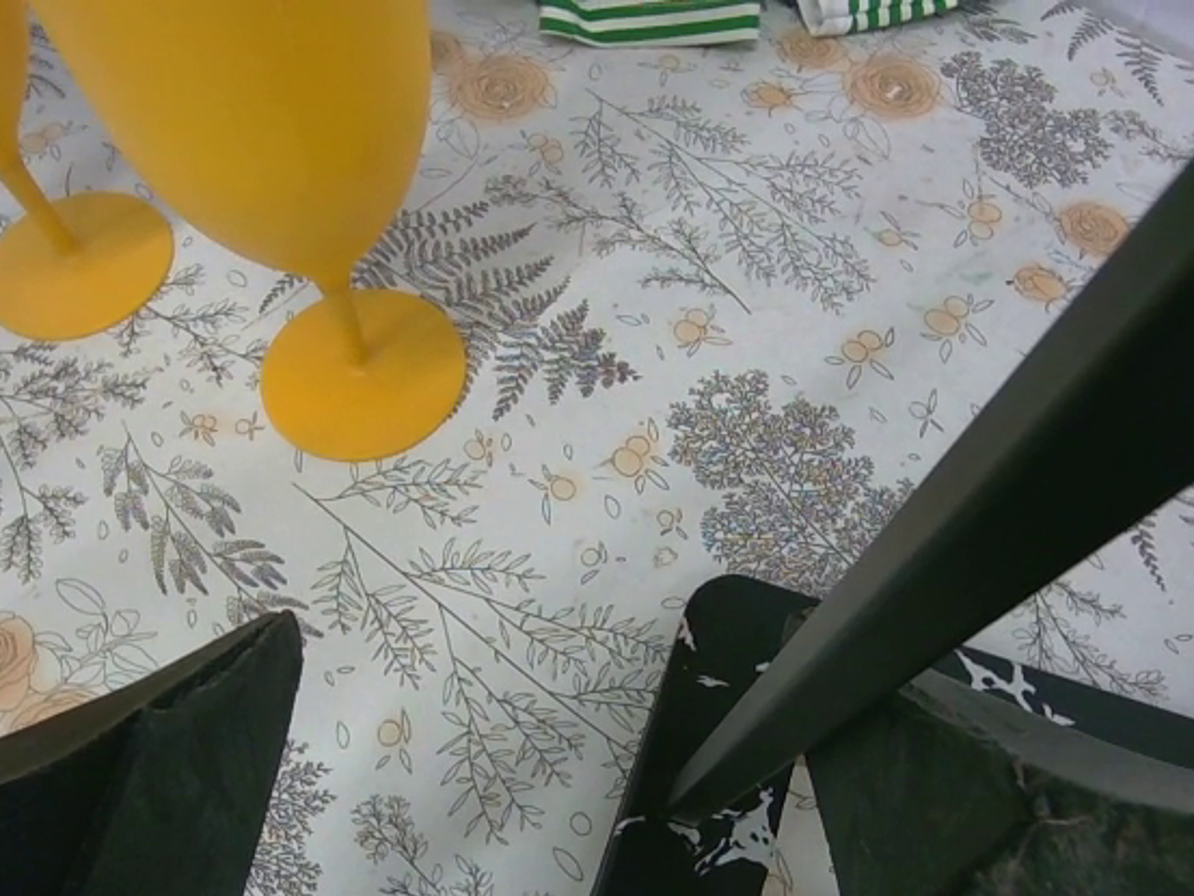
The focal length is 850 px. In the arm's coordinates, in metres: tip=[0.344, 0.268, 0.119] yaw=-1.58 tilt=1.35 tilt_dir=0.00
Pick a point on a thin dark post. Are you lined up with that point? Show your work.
Thin dark post: at (1108, 419)
Going straight down, the gripper lands at: (558, 762)
Error right in the picture ≈ 0.038 m
Error up in the picture ≈ -0.023 m, ignoring height (the point only appears above the landing spot because of the viewpoint)
Picture right, in the arm's axes = (cos(yaw), sin(yaw)) = (cos(-1.58), sin(-1.58)) = (-0.009, -1.000)
Picture up, in the arm's axes = (-sin(yaw), cos(yaw)) = (1.000, -0.009)
Move = error right * picture right + error up * picture up = 0.038 * (-0.009, -1.000) + (-0.023) * (1.000, -0.009) = (-0.023, -0.038) m
Target = tip + move = (0.344, 0.268) + (-0.023, -0.038) = (0.321, 0.230) m
Distance to move = sqrt((-0.023)^2 + (-0.038)^2) = 0.044 m
Lined up (within 0.02 m)? 0.044 >= 0.02, so no
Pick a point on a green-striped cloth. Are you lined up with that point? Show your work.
Green-striped cloth: at (599, 31)
Going straight down, the gripper lands at: (558, 762)
Error right in the picture ≈ 0.020 m
Error up in the picture ≈ 0.319 m
Picture right, in the arm's axes = (cos(yaw), sin(yaw)) = (cos(-1.58), sin(-1.58)) = (-0.009, -1.000)
Picture up, in the arm's axes = (-sin(yaw), cos(yaw)) = (1.000, -0.009)
Move = error right * picture right + error up * picture up = 0.020 * (-0.009, -1.000) + 0.319 * (1.000, -0.009) = (0.319, -0.023) m
Target = tip + move = (0.344, 0.268) + (0.319, -0.023) = (0.663, 0.245) m
Distance to move = sqrt(0.319^2 + (-0.023)^2) = 0.320 m
Lined up (within 0.02 m)? 0.320 >= 0.02, so no
